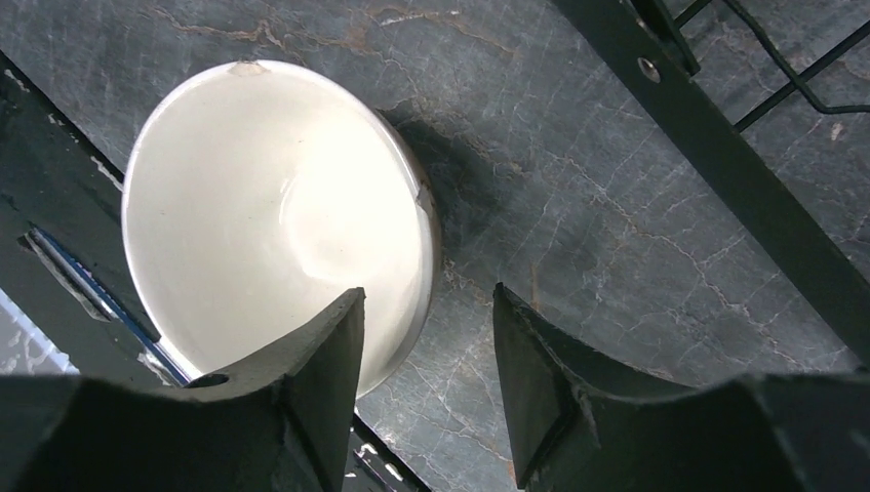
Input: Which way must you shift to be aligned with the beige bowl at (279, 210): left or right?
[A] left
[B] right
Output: A
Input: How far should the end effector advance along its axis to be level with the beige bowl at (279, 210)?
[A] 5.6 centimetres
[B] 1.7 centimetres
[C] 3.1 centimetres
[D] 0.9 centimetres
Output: A
